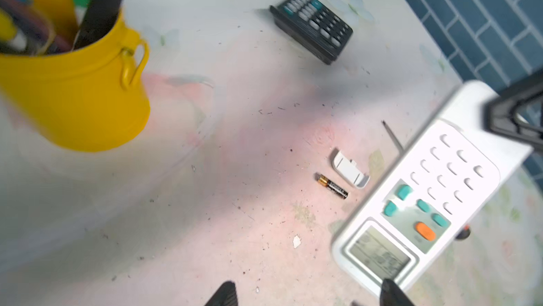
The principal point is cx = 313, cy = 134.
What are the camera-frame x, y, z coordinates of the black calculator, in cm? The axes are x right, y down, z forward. -0.7, -21.4, 37.8
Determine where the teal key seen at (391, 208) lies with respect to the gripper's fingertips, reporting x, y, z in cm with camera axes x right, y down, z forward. 5.3, -2.1, 4.7
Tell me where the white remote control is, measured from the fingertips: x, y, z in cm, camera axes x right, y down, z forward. 9.2, -4.7, 4.5
